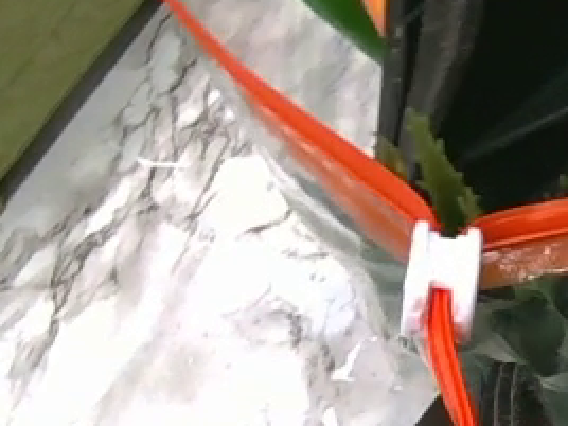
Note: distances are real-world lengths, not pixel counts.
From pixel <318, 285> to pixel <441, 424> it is 292mm.
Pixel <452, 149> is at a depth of 166mm.
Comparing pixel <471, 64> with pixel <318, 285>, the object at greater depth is pixel <318, 285>.
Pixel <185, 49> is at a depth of 476mm.
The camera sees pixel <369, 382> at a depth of 379mm.
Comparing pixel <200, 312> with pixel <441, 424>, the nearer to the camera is pixel <441, 424>.
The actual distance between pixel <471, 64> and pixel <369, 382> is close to 243mm.
